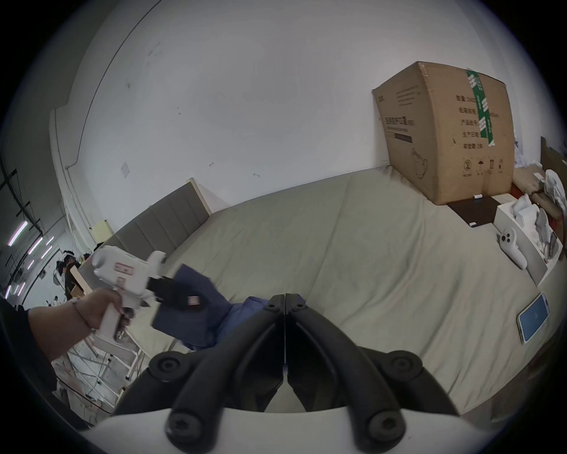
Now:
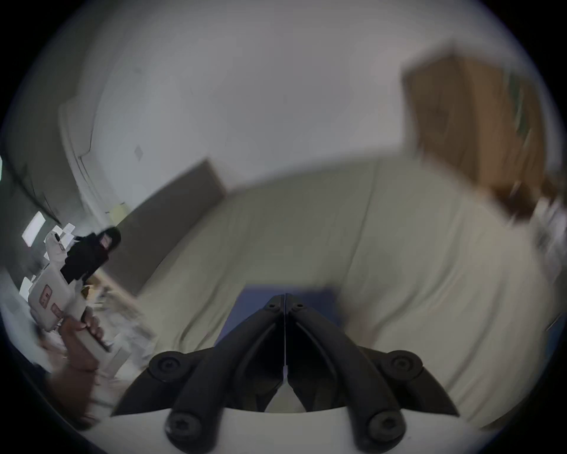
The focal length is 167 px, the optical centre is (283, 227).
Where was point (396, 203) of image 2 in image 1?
[358, 226]
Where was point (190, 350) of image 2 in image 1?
hidden
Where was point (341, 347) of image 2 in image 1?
on the gripper
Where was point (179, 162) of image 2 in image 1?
[164, 183]
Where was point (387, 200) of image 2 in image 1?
[350, 224]
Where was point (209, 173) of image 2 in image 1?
[193, 196]
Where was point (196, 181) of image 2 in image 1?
[181, 204]
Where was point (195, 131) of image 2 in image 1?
[182, 154]
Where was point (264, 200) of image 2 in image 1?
[245, 224]
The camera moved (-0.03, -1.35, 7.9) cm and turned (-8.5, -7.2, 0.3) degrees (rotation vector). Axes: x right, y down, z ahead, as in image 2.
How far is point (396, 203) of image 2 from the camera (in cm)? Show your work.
Same point in image 1: (358, 226)
Lens distortion: too large to triangulate
Depth ≈ 36.5 cm
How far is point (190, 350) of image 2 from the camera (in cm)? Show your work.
Same point in image 1: hidden, so can't triangulate
Depth ≈ 30.3 cm
